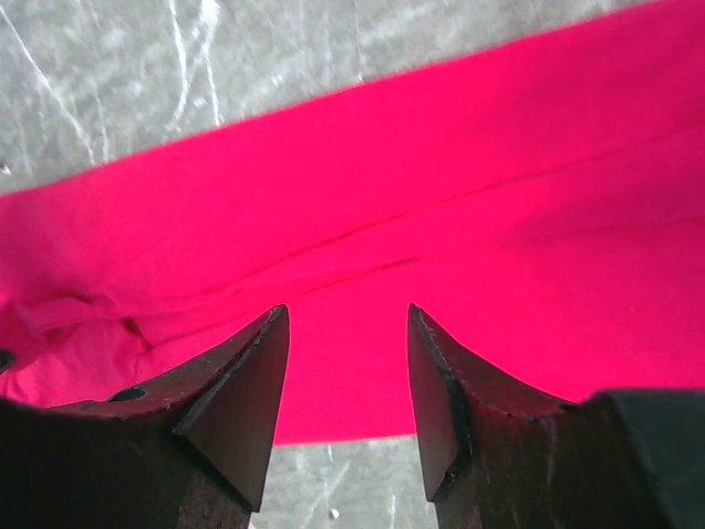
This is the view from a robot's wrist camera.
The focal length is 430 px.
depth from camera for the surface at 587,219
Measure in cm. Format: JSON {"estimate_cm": 21.7}
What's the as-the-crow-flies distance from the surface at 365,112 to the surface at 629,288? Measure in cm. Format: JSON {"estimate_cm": 16.8}
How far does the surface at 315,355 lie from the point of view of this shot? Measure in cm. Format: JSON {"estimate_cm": 29.6}
